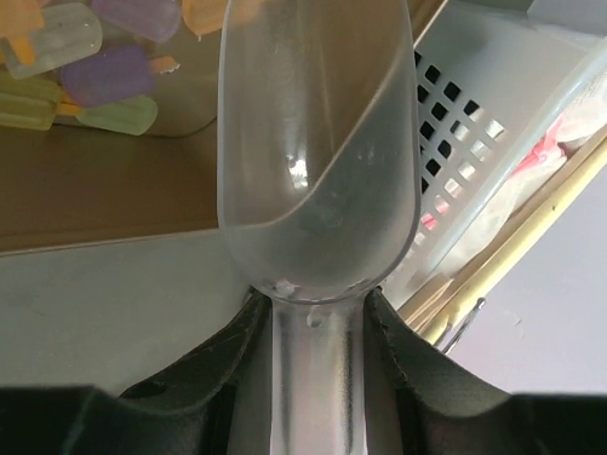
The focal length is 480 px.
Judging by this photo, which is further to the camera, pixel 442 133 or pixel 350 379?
pixel 442 133

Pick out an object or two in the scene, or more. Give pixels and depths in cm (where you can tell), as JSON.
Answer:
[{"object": "white perforated basket", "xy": [479, 96], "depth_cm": 19.4}, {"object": "wooden hanger", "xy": [576, 179]}, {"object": "clear plastic scoop", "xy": [322, 155]}]

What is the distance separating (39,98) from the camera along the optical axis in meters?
0.14

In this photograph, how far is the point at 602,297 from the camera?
0.41 metres

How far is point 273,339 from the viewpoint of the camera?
0.12 meters

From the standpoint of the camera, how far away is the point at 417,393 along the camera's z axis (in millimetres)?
70

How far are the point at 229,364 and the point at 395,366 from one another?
1.18 inches

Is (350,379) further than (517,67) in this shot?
No

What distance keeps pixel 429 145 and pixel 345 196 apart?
101 millimetres

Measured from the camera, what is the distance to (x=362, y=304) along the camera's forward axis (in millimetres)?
130

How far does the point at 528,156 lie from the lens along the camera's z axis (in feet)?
0.81

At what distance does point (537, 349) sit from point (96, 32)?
18.69 inches

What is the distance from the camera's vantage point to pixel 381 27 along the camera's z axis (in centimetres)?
12.8

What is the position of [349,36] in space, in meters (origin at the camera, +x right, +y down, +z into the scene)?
(0.013, -0.052, 0.129)

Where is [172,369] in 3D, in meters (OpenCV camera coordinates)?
(-0.023, 0.025, 0.085)

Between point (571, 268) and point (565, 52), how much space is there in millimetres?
308

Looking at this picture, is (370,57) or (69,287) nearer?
(370,57)

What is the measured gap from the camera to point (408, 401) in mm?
66
